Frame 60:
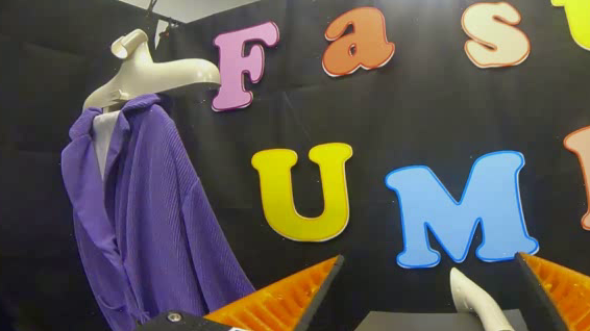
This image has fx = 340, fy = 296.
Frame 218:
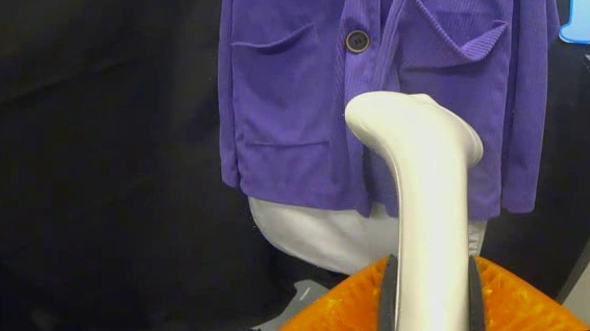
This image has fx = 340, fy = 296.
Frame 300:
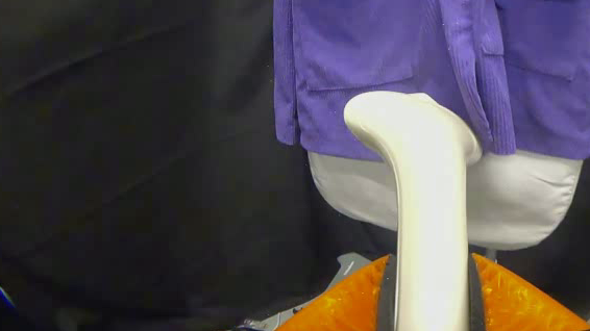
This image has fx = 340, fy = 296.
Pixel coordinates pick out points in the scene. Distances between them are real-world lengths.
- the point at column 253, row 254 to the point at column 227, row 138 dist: 436 millimetres.
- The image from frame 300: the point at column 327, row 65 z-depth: 327 millimetres.
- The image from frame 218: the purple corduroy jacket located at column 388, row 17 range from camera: 273 millimetres.
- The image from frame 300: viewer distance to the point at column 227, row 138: 934 millimetres.
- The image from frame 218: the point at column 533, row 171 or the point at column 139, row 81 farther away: The point at column 139, row 81.
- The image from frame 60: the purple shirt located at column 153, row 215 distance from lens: 422 millimetres.
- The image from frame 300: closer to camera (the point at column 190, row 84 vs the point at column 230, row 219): The point at column 190, row 84.
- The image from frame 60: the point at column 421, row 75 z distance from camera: 831 millimetres.
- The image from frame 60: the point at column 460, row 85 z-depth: 770 millimetres.
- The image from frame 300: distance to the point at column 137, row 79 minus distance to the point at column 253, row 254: -348 millimetres.
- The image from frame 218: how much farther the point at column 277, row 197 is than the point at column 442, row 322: 322 millimetres.
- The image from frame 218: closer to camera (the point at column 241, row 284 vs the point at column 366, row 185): The point at column 366, row 185.
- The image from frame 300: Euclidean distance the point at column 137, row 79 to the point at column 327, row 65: 606 millimetres.
